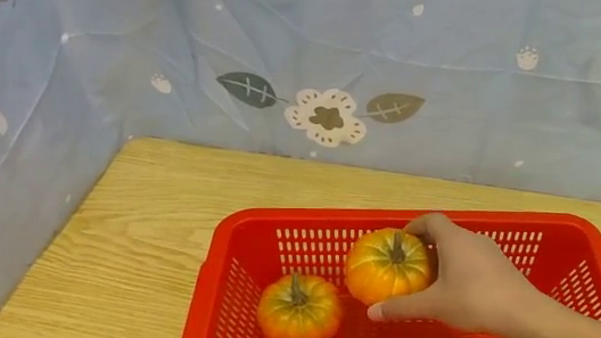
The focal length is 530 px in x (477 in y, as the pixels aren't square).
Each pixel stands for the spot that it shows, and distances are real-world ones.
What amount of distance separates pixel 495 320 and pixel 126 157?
532 mm

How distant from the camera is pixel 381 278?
405 millimetres

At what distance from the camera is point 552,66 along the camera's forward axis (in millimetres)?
509

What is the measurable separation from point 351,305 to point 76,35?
41.0 centimetres

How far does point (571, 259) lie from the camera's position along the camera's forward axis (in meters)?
0.45

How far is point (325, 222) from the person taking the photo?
481mm

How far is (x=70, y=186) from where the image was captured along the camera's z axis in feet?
2.07

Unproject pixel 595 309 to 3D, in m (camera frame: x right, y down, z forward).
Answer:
(0.247, 0.129, 0.400)

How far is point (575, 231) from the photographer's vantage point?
0.45 metres

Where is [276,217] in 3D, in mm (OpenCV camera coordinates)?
(-21, 49, 488)

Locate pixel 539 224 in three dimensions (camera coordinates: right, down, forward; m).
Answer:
(0.218, 0.054, 0.459)

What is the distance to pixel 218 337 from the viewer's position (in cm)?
41.9

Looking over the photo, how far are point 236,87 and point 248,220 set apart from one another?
219mm

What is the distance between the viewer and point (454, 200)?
0.61 metres

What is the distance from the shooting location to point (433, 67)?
550mm
